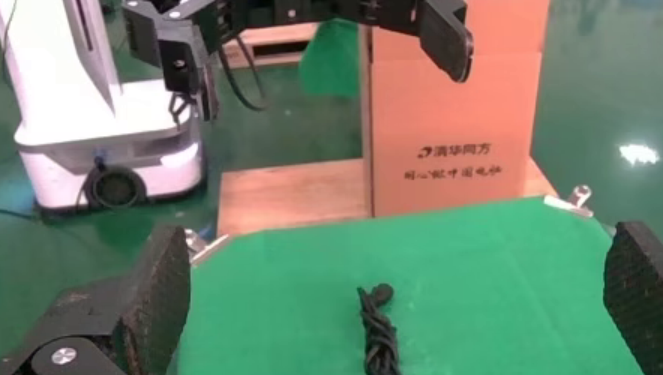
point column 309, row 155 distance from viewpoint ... 2.517 meters
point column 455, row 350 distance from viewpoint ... 0.749 meters
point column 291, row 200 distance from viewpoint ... 2.190 meters
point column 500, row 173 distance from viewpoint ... 1.635 meters
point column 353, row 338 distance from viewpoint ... 0.779 meters
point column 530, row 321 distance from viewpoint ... 0.777 meters
